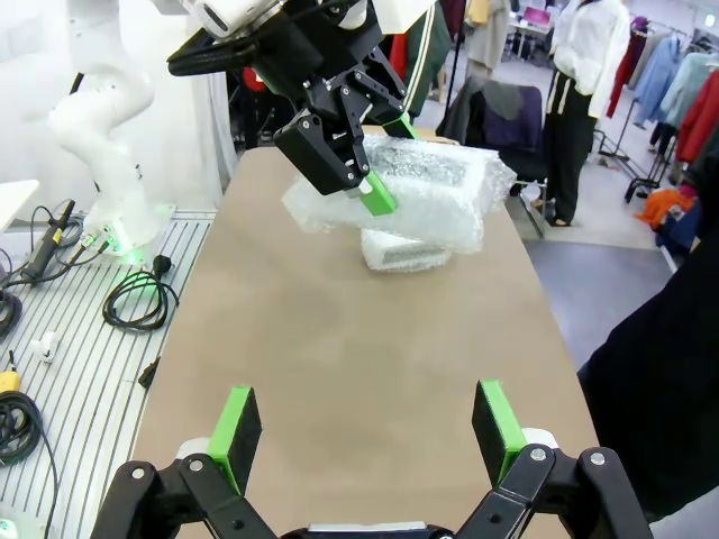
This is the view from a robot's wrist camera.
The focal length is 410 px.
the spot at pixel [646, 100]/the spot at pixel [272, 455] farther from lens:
The spot at pixel [646, 100]
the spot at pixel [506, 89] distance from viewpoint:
88.4in
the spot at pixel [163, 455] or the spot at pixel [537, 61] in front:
The spot at pixel [163, 455]
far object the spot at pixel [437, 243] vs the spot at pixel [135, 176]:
The spot at pixel [135, 176]
